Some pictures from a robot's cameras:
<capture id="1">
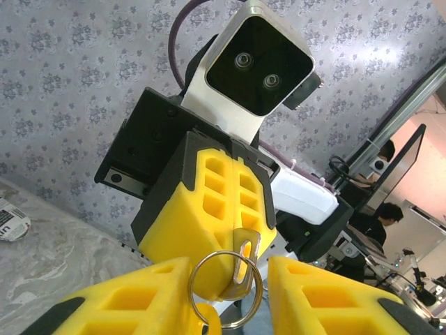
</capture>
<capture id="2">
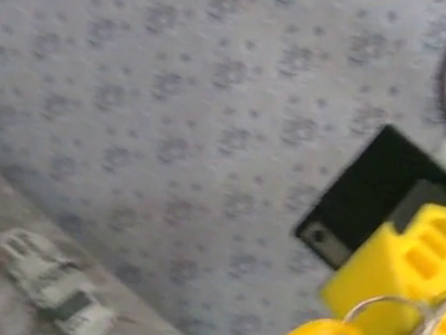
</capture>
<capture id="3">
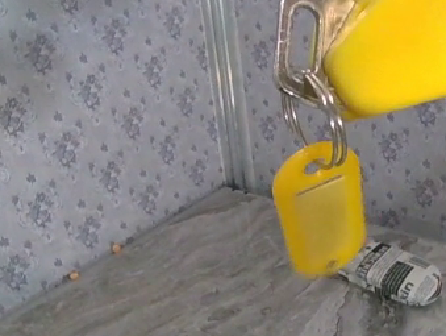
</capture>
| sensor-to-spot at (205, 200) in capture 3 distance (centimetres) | 90.2 |
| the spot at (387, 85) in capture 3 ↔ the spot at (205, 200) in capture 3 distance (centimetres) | 80.8 |
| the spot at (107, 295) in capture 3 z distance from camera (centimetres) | 68.0 |
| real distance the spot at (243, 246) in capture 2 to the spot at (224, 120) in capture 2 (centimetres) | 17.5 |
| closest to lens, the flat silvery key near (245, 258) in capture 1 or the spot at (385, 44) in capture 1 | flat silvery key near (245, 258) in capture 1 |
